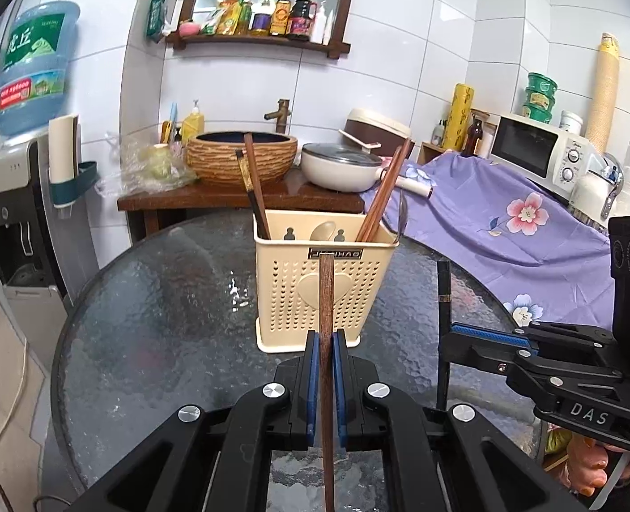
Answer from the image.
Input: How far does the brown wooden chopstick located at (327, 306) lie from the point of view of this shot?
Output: Its depth is about 4.5 inches.
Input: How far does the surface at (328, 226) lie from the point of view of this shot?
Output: Its depth is about 12.5 inches.
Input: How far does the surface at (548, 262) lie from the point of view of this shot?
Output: Its depth is about 23.5 inches.
